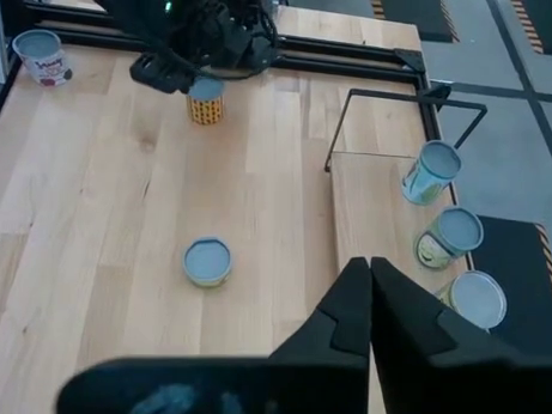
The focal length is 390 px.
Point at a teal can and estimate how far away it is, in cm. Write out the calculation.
Location: (436, 168)
Endpoints: (414, 202), (449, 145)
Size in pixels = √((449 − 414)² + (202 − 145)²) = 67 px
Real size ≈ 10.0 cm
Depth = focal length × real size / size in pixels = 390 × 10.0 / 67 = 58.2 cm
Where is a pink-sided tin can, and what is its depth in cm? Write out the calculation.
Location: (36, 46)
Endpoints: (26, 68), (60, 46)
Size in pixels = √((60 − 26)² + (68 − 46)²) = 40 px
Real size ≈ 6.2 cm
Depth = focal length × real size / size in pixels = 390 × 6.2 / 40 = 60.5 cm
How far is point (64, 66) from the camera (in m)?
0.631
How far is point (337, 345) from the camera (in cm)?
6.1
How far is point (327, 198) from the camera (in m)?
0.641
